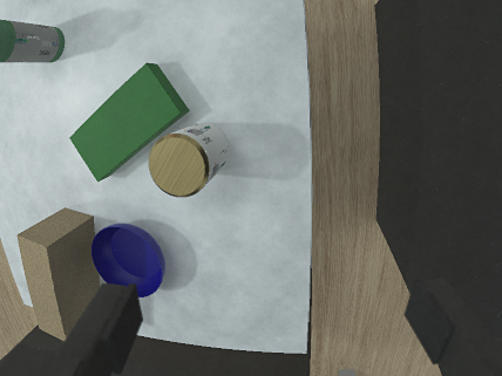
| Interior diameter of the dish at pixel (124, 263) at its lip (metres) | 0.130 m |
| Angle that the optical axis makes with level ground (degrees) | 70° |
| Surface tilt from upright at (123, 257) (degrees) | 90° |
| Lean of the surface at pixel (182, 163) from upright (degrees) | 90° |
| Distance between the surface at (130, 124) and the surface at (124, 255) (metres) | 0.237 m |
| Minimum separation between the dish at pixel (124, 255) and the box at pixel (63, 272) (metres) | 0.022 m |
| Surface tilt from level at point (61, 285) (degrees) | 90° |
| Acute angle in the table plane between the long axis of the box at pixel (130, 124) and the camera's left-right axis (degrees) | 35° |
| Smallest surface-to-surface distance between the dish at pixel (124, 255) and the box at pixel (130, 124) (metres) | 0.071 m |
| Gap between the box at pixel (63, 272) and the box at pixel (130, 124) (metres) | 0.087 m |
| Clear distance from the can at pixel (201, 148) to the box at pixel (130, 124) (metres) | 0.019 m |
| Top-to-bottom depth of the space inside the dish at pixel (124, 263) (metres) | 0.038 m |
